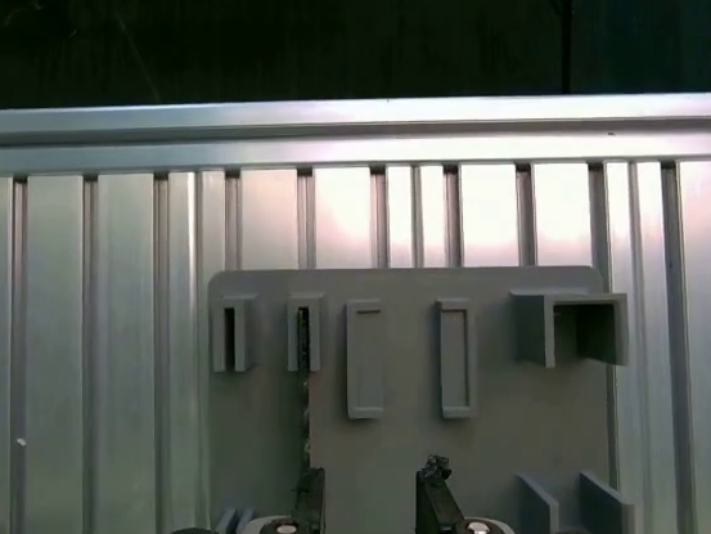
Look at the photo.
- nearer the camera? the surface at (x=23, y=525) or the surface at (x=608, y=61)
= surface at (x=23, y=525)
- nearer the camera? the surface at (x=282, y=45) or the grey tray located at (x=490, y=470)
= grey tray located at (x=490, y=470)
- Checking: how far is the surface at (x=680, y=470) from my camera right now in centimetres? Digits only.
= 27.6
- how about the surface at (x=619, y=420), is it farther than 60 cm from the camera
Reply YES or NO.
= NO
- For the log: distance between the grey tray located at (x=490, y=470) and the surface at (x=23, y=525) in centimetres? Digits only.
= 25.0
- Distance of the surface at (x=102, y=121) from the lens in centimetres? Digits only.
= 27.1
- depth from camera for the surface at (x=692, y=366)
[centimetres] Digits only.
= 27.8
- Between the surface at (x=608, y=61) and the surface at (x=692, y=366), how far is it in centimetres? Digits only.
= 102.8
